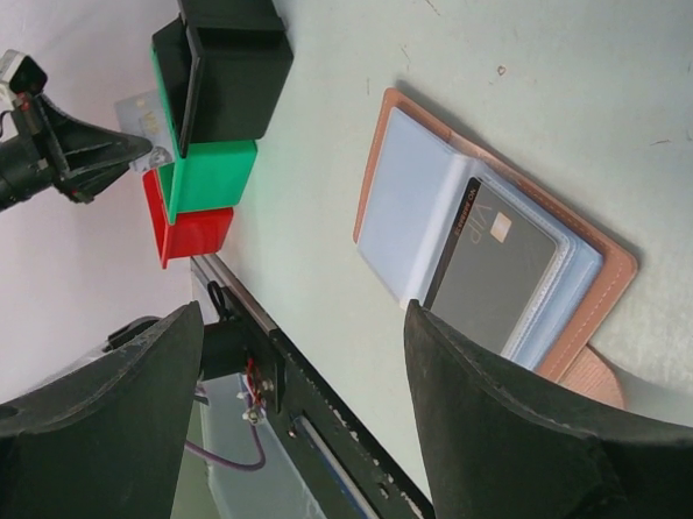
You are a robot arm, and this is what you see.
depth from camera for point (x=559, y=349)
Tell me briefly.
The z-distance from the camera to point (x=559, y=349) is 20.3 cm.
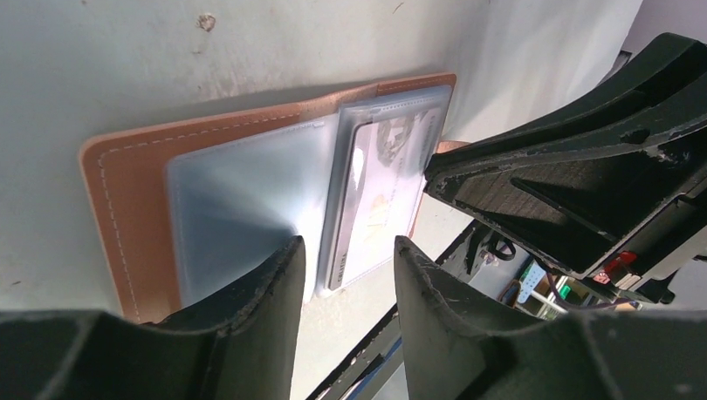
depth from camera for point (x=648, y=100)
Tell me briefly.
The z-distance from the camera to point (x=648, y=100) is 16.1 cm.
